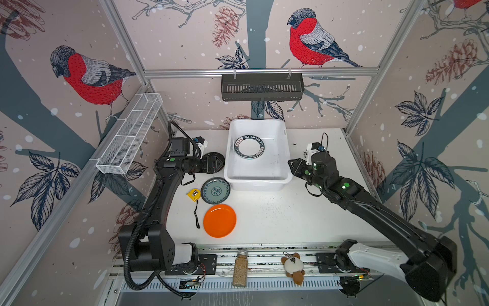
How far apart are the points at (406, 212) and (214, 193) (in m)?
0.874
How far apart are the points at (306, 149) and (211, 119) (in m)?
0.633
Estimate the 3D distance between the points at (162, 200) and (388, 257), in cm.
63.9
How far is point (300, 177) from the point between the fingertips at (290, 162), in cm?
10.4
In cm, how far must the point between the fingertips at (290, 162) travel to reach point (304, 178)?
11.0
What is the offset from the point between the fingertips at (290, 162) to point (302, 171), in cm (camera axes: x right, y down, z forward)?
2.2, 2.3, -10.6
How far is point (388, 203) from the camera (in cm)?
91.3
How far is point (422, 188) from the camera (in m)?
0.717
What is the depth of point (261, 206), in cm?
90.9
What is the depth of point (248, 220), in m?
0.860
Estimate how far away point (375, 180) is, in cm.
100.7
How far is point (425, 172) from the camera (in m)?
0.701
